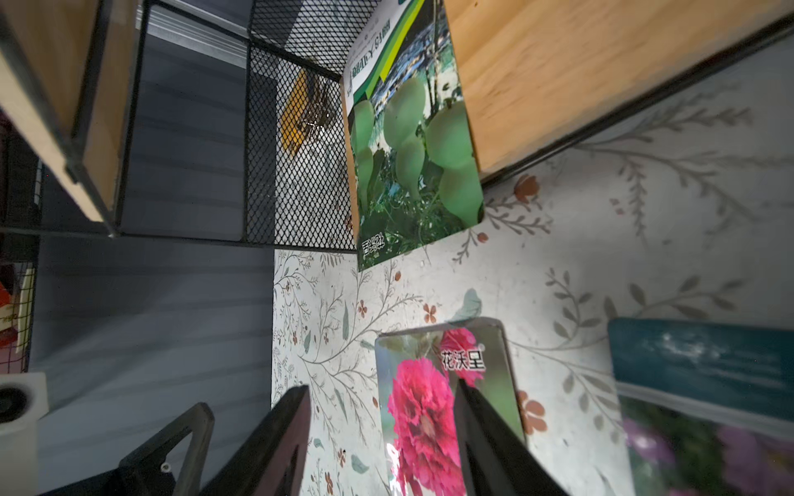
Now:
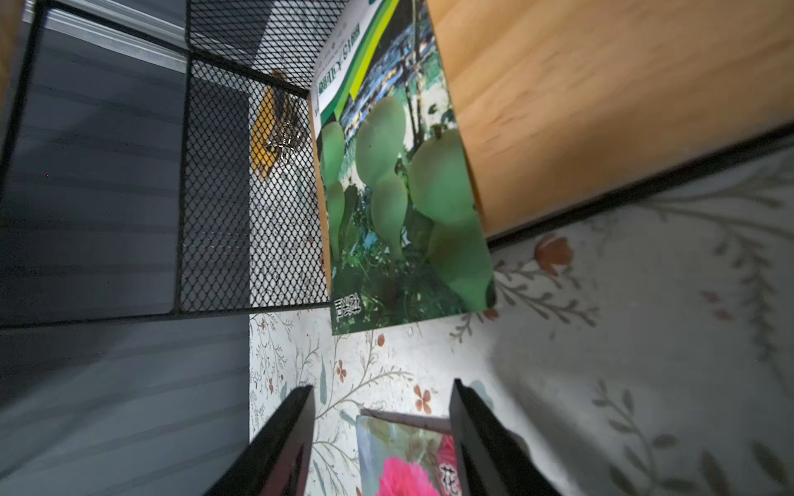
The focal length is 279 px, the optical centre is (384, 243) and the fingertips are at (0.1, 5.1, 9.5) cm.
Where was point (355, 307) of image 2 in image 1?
[380, 243]
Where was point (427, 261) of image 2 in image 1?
[438, 197]
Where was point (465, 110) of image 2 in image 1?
[469, 87]
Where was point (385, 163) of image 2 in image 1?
[408, 129]
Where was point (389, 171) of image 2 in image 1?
[411, 134]
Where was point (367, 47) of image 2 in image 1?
[395, 39]
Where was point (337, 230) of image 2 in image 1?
[366, 186]
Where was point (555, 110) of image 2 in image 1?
[527, 84]
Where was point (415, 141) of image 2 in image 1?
[432, 110]
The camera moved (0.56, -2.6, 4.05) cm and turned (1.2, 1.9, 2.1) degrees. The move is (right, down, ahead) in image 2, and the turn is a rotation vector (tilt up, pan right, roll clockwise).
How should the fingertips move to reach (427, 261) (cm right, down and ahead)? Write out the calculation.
Match in image 1: (438, 197)
Lens distortion: small, but non-square pixels can throw off triangulation
Depth ≈ 10.5 cm
Right of the camera = (x - centre x) × depth / focal length = (427 - 384) × 10.5 / 279 = 1.6 cm
Down from the camera = (y - centre y) × depth / focal length = (261 - 243) × 10.5 / 279 = 0.7 cm
From the fingertips = (right, down, depth) - fingertips = (1.6, 0.7, 10.5) - (0.1, 5.1, 9.5) = (1.5, -4.4, 1.0) cm
Would closing now pinch that exact spot? no
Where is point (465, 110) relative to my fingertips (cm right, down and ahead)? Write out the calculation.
Match in image 1: (469, 87)
Lens distortion: small, but non-square pixels can throw off triangulation
Depth ≈ 10.0 cm
Right of the camera ≈ 2.9 cm
Down from the camera ≈ -4.5 cm
From the fingertips = (right, down, depth) - fingertips = (2.9, -4.5, 10.0) - (0.1, 5.1, 9.5) = (2.8, -9.6, 0.5) cm
Would closing now pinch that exact spot? no
